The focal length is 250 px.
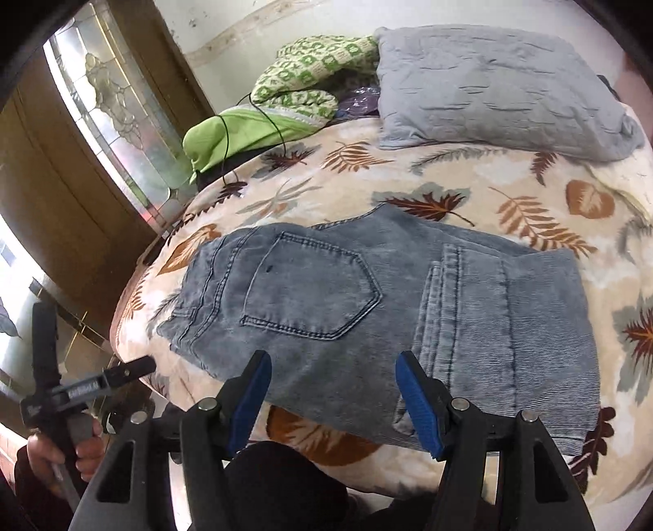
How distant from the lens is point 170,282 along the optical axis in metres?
0.39

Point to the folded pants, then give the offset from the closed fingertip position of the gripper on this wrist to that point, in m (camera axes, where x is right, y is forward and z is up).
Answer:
(367,310), offset (0.033, 0.100, 0.016)

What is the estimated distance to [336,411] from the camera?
0.567 ft

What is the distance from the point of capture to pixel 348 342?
0.711 feet

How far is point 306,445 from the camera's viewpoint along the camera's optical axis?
8.28 inches

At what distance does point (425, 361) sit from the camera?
18.8 centimetres

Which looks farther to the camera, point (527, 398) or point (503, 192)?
point (503, 192)

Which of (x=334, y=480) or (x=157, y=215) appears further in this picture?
(x=157, y=215)

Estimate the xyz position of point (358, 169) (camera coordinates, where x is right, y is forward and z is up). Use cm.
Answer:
(5.1, 43.3, 22.2)

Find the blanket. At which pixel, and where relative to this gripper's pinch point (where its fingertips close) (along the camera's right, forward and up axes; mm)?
(449,184), offset (185, 210, 200)

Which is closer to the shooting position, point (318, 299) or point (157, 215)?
point (318, 299)

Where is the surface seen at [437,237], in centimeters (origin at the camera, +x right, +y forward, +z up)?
(11.8, 25.5, 5.6)

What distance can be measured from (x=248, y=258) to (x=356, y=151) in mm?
360

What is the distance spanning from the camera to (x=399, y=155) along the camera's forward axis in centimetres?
43.8

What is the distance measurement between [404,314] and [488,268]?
0.10 m

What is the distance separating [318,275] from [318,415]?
0.14m

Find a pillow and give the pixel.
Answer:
(498, 86)

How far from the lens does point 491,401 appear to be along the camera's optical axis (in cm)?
14.9

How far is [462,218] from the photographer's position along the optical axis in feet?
0.95

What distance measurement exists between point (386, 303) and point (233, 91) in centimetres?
128.6
